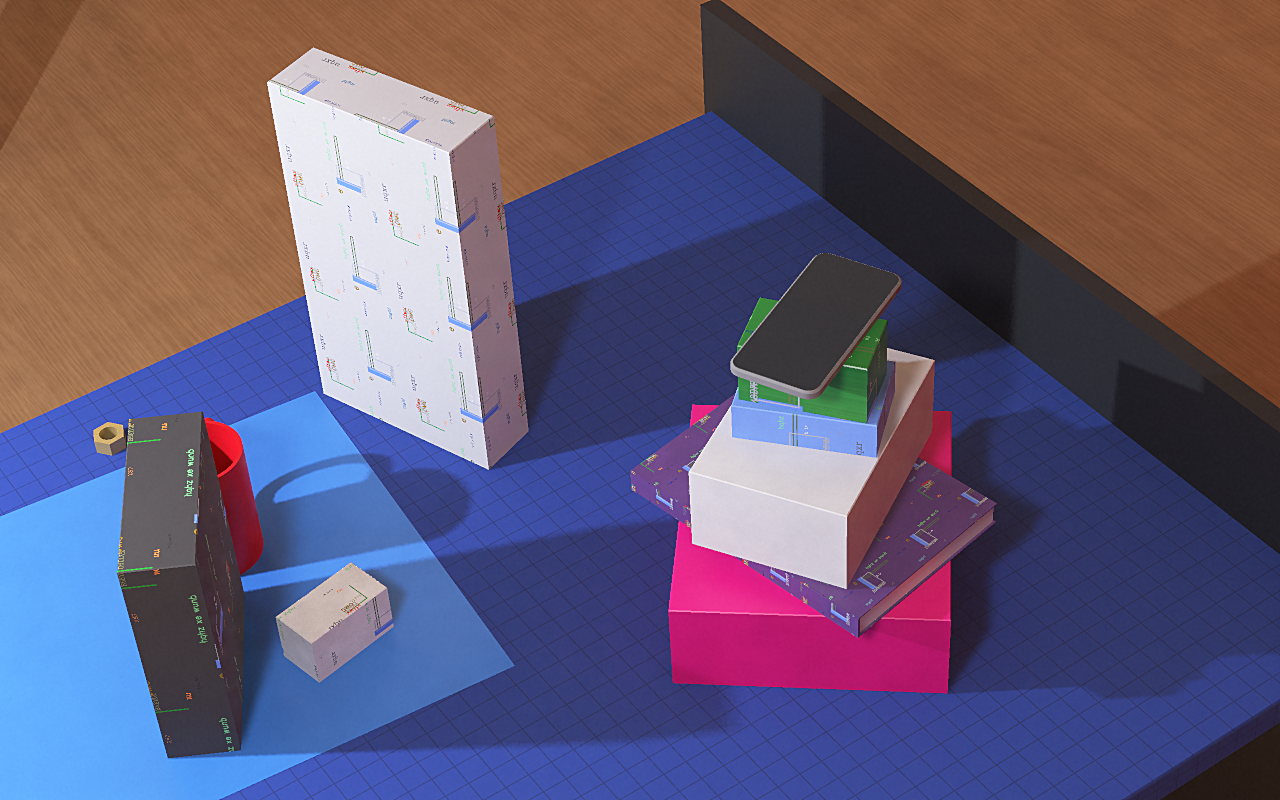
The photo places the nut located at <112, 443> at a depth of 7.1 ft.
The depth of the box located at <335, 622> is 6.4 ft.
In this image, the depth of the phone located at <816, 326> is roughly 6.0 ft.
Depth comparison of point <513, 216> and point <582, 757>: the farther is point <513, 216>.
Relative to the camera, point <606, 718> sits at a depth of 6.3 ft.
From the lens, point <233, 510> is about 6.6 ft away.
